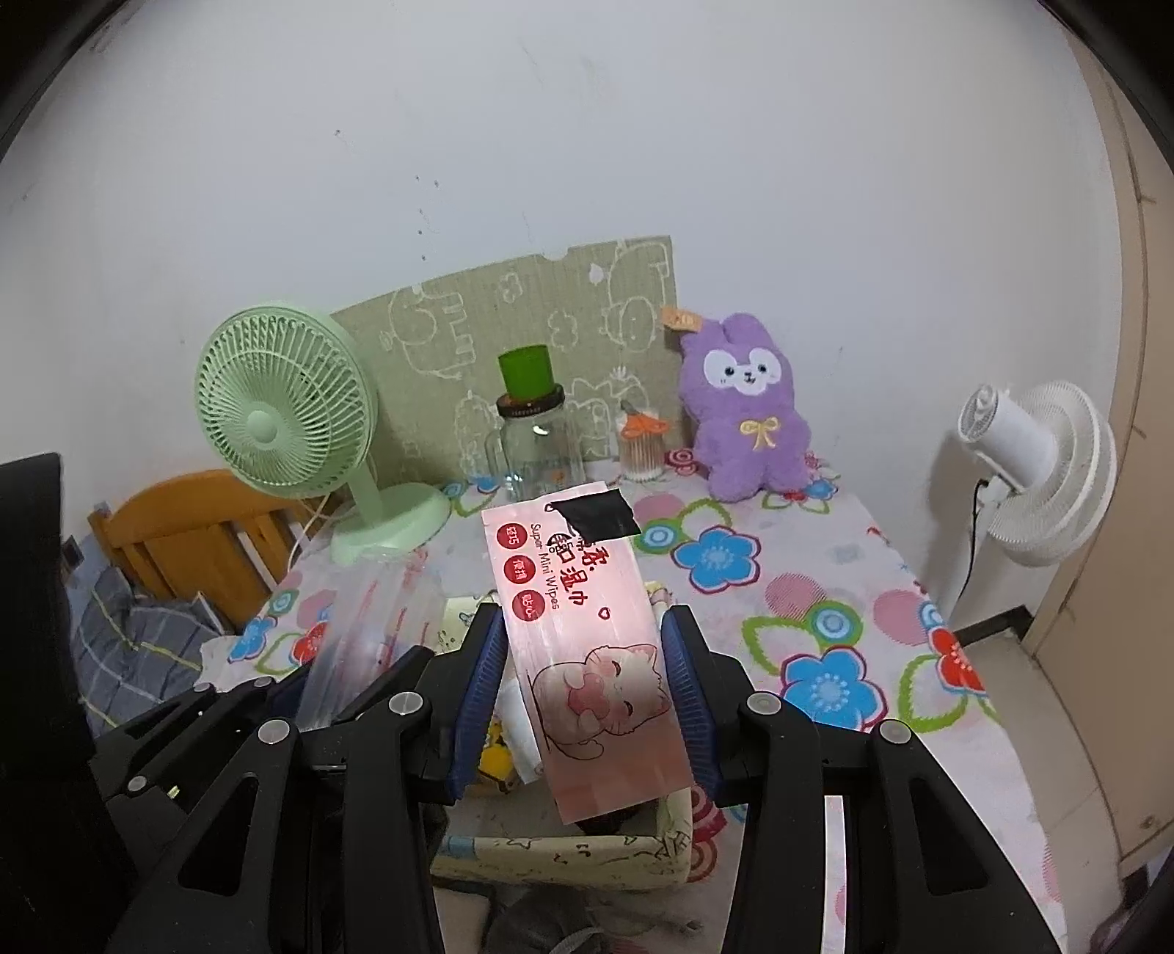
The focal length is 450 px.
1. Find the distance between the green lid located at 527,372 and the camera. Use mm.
427 mm
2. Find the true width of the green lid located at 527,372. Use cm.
4.7 cm
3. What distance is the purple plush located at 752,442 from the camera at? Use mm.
443 mm
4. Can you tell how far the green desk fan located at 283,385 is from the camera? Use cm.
33.1 cm
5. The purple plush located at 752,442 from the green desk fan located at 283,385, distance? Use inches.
18.1 in
